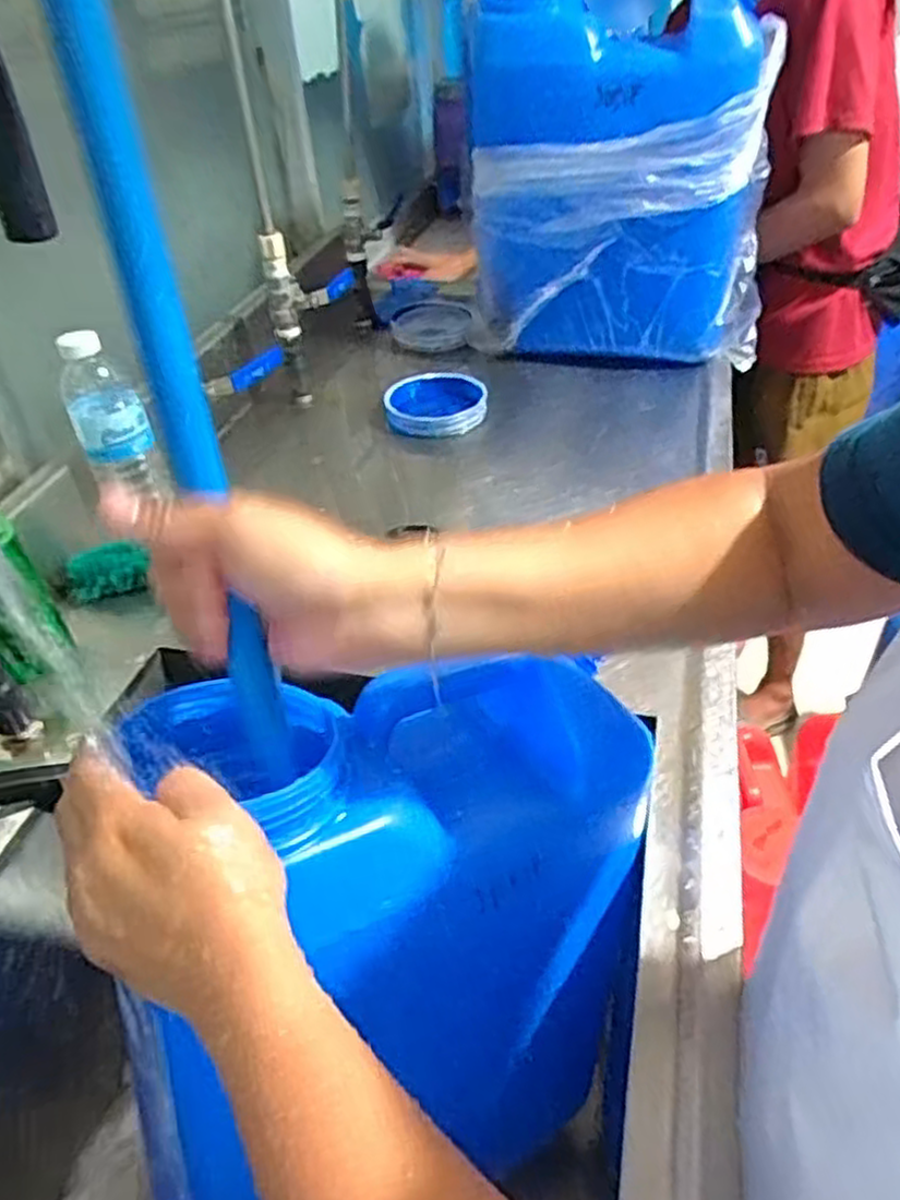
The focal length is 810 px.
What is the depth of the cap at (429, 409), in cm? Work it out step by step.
Edge pixels: (382, 402), (488, 402)
Actual span: about 12.8 cm
Apparent span = 488 - 382 = 106 px
Depth = focal length * actual span / apparent span = 810 * 12.8 / 106 = 97.8 cm
